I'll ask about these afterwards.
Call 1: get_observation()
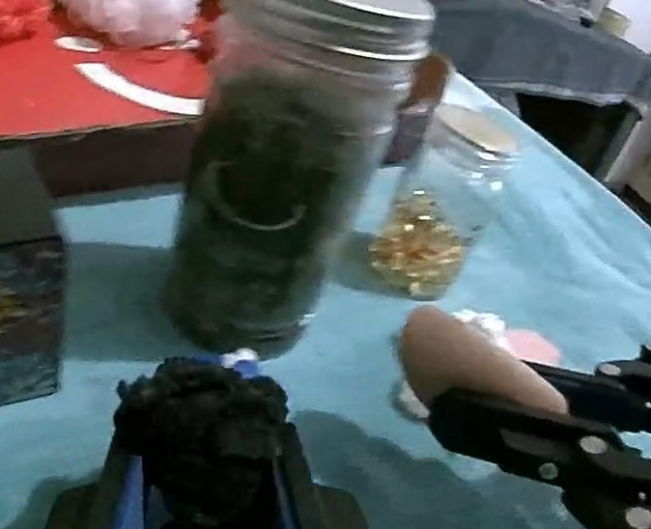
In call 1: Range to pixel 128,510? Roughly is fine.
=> 0.09 metres
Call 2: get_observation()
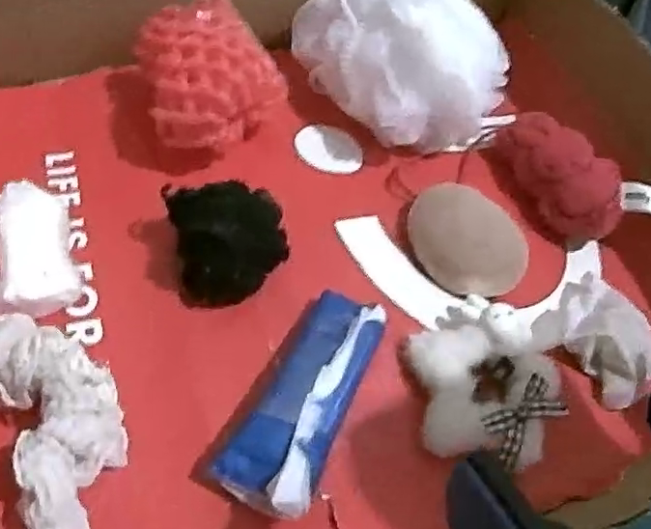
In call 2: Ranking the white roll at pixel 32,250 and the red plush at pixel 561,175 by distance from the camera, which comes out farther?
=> The red plush
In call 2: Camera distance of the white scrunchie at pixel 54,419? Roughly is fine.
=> 0.14 metres
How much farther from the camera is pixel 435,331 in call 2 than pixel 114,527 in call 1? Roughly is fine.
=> 0.13 metres
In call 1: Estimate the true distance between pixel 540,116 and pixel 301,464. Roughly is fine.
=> 1.87 metres
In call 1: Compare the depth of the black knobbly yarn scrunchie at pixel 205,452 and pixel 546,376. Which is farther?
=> Pixel 546,376
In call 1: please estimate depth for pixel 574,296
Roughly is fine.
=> 0.32 metres
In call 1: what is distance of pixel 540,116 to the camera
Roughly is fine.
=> 1.76 metres
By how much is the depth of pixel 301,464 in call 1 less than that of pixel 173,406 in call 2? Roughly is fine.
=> 0.08 metres
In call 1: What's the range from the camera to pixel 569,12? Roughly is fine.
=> 1.33 metres
